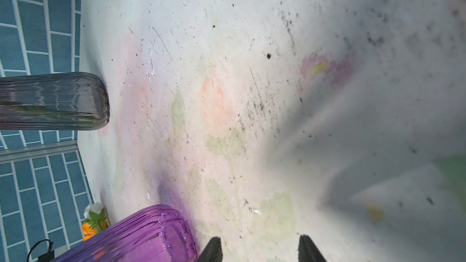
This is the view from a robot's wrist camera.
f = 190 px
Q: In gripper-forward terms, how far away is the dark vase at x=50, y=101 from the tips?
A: about 10.0 inches
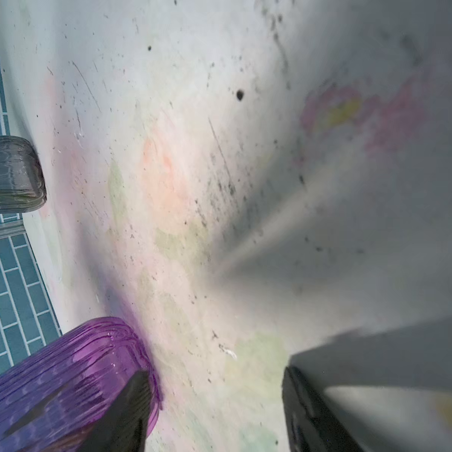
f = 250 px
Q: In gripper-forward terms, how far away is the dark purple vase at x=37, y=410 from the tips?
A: about 1.8 inches
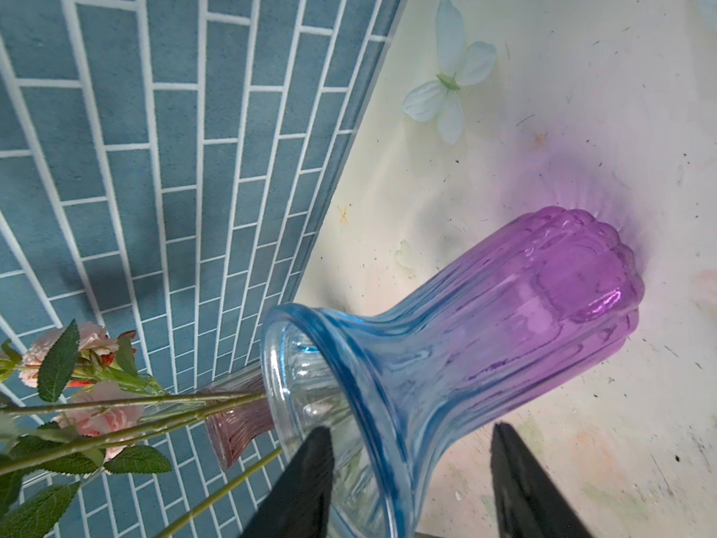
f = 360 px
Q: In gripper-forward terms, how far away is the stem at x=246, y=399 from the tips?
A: about 9.4 inches
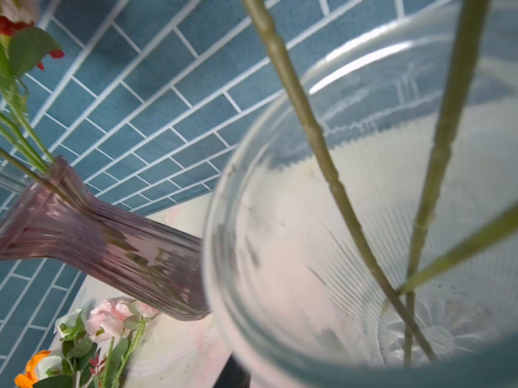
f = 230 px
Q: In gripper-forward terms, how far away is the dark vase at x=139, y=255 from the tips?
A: about 5.4 inches
